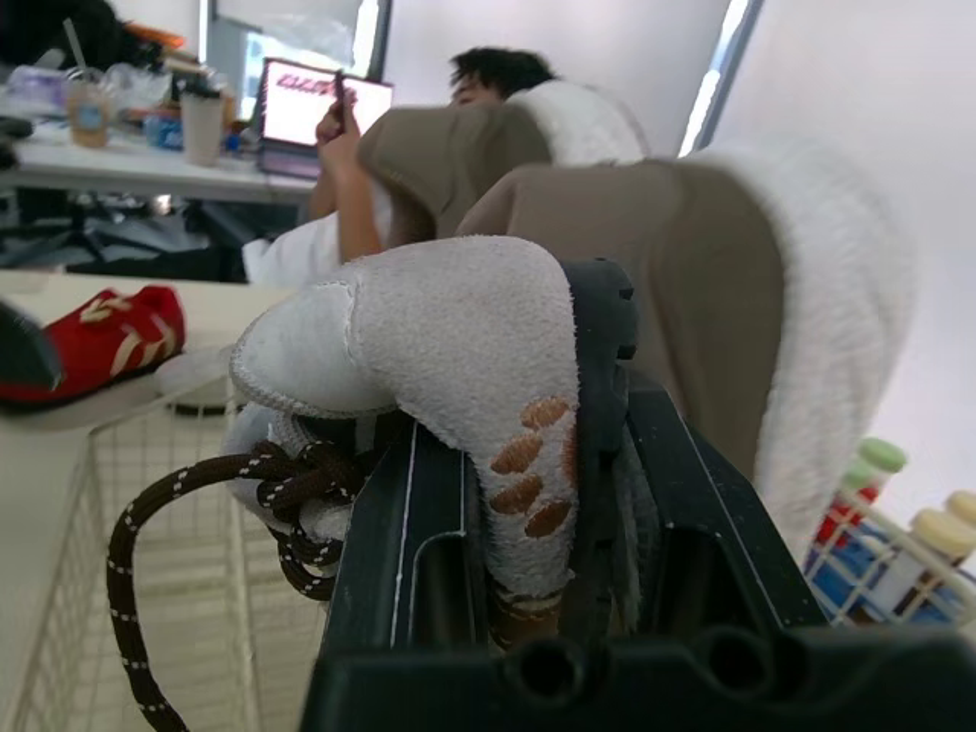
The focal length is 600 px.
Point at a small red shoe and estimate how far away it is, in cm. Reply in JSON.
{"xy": [116, 336], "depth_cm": 49.8}
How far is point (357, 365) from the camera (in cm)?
6.9
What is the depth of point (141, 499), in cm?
10.7
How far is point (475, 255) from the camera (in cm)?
7.2
